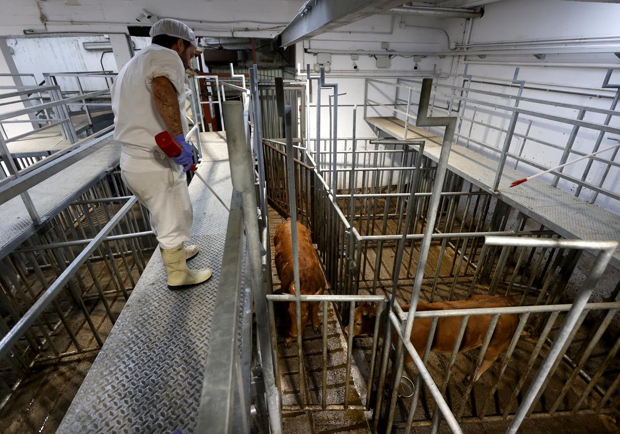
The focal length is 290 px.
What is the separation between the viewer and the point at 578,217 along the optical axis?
139 inches

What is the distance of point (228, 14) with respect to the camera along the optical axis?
623 cm

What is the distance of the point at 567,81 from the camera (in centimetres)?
481

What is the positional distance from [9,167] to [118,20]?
4.15 meters

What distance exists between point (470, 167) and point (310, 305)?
393 centimetres

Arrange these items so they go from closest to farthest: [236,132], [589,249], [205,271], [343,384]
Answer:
[589,249] → [236,132] → [205,271] → [343,384]

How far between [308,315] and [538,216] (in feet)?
9.96

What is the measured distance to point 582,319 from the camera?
2170mm

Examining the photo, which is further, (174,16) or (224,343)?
(174,16)

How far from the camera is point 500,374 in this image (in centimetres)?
230

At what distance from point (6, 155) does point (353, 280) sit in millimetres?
4394

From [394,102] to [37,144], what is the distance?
9.02m

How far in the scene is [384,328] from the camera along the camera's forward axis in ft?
7.58

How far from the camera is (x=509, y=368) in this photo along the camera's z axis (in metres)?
3.33

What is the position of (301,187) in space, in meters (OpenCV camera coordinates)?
(-0.17, -0.57, 5.71)

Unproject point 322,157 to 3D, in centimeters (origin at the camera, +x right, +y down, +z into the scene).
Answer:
(37, -173, 857)

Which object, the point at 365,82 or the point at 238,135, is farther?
the point at 365,82

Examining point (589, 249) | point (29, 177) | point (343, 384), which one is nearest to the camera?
point (589, 249)

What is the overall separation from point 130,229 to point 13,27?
16.5ft

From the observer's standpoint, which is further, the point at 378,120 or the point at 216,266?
the point at 378,120

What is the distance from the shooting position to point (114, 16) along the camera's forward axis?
587cm

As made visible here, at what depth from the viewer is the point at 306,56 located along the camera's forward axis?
7652 mm

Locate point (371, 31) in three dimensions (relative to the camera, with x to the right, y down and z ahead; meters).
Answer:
(1.59, -4.82, 7.62)
